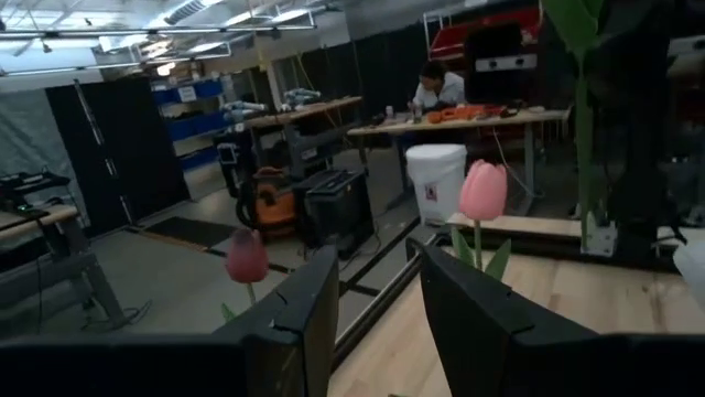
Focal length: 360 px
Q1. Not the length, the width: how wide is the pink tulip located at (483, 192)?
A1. 1.3 inches

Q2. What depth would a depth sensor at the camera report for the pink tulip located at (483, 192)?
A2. 10.7 inches

